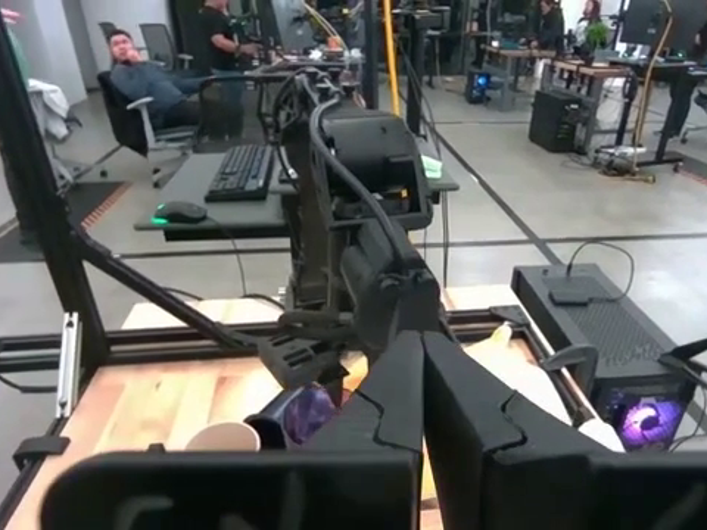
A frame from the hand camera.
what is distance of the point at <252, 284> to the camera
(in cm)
273 centimeters
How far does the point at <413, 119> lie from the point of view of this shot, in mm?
1446 millimeters
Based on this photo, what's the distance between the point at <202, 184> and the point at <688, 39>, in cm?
472 centimeters
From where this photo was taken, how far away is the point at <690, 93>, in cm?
434 centimeters
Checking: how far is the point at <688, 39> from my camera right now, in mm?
4111 millimeters
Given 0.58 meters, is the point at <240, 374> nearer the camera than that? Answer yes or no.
no
